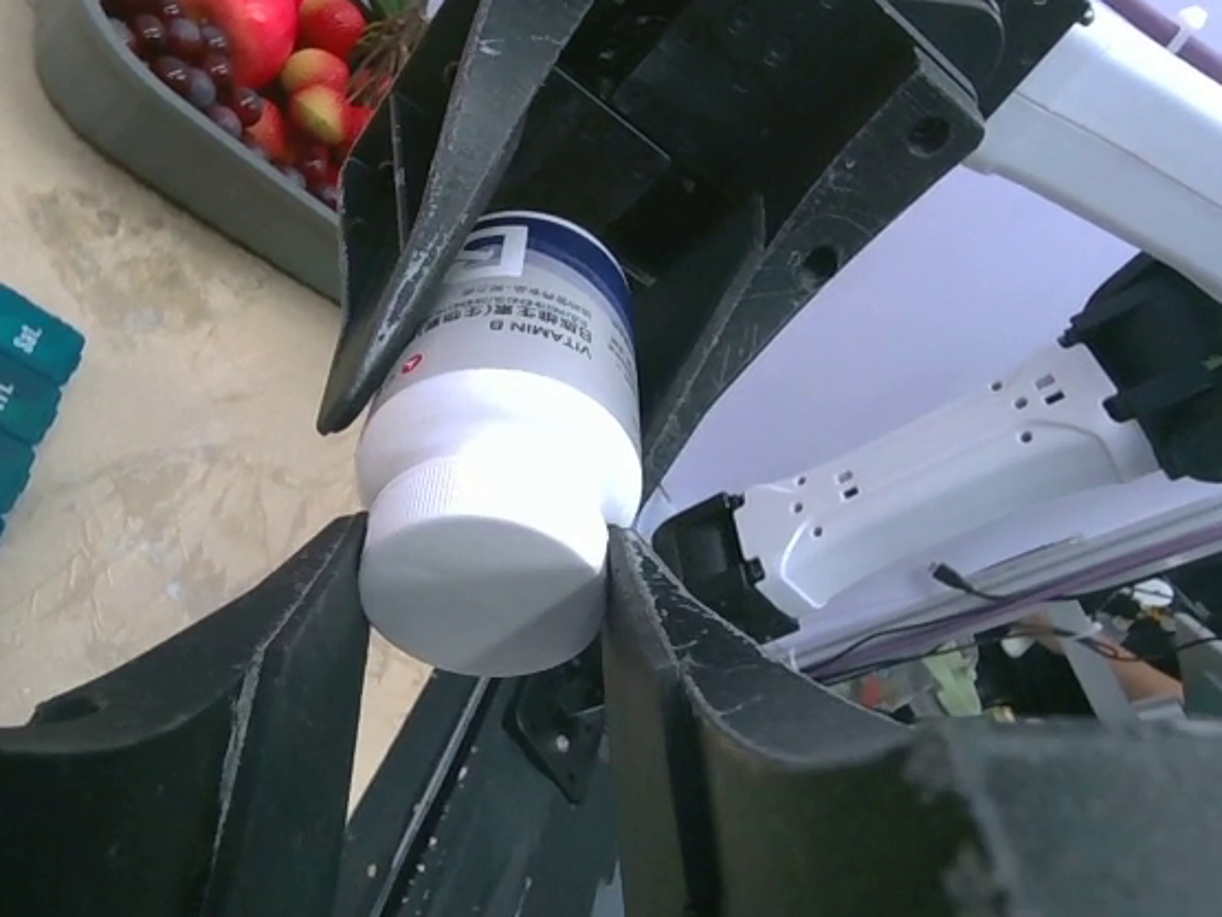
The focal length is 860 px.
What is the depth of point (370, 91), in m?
0.548
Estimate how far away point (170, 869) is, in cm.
5.0
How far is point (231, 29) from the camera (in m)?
0.459
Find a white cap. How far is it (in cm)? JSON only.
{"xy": [482, 581], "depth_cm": 12.6}
